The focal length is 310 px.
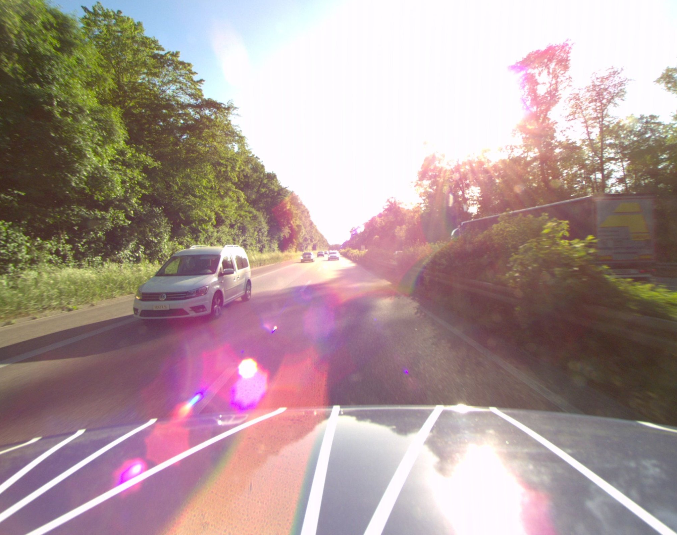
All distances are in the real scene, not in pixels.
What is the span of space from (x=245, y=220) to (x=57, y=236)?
86.4 feet

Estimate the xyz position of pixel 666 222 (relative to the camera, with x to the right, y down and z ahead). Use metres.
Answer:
(11.88, -1.63, 11.11)

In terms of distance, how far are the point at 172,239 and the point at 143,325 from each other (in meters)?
18.1

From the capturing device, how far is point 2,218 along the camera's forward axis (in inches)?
528

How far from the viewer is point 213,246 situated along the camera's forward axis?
30.3 meters

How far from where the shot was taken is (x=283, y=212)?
194 feet

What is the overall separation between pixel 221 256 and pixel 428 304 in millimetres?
6105

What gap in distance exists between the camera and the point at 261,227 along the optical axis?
47.7 m

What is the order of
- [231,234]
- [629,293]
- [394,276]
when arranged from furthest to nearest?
[231,234], [394,276], [629,293]

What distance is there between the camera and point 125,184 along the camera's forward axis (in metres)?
14.7

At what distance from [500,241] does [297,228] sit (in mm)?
65050

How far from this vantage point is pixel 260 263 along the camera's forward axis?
3249 centimetres

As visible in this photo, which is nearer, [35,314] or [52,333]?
[52,333]

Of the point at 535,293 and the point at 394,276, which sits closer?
the point at 535,293

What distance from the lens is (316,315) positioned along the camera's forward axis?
7.98 metres

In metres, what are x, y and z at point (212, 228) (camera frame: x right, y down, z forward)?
(-12.32, -3.79, 29.57)

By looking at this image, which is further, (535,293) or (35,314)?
(35,314)

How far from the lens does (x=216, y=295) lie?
24.0 ft

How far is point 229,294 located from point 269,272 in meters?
16.1

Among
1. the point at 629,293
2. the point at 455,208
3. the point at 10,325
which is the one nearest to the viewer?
the point at 629,293

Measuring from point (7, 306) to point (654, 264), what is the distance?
66.3 feet

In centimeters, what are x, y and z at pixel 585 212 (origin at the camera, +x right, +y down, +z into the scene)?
(1083, -240, 1337)

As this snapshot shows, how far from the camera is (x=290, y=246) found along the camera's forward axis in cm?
7897
